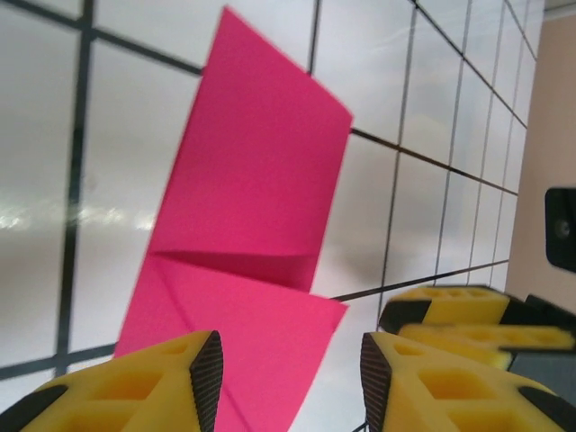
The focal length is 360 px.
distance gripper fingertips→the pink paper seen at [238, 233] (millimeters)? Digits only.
69
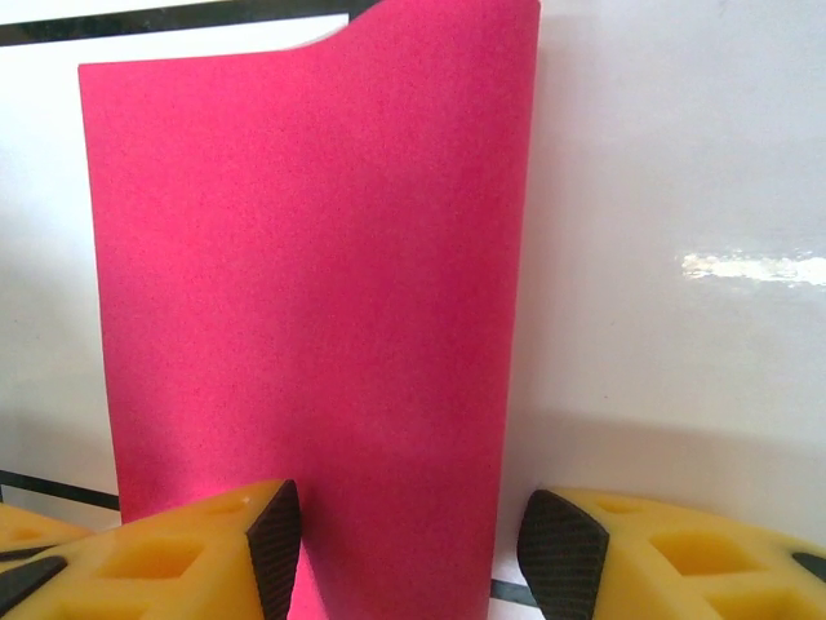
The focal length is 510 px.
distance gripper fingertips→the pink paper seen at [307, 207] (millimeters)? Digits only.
56
